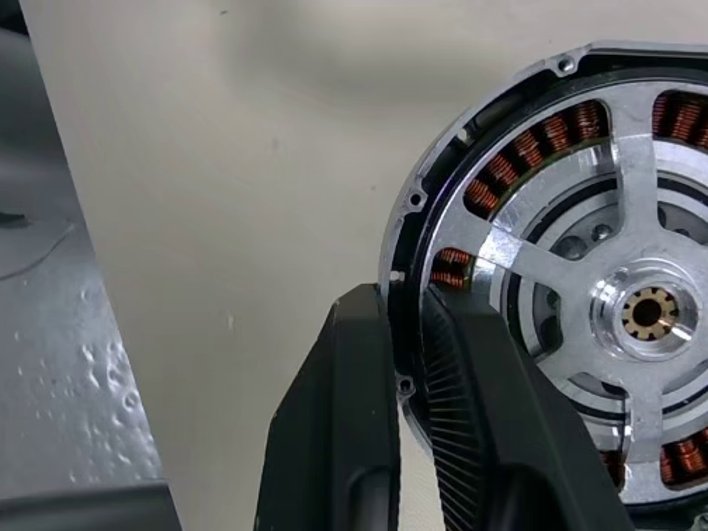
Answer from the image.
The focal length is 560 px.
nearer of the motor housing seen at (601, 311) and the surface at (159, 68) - the motor housing seen at (601, 311)
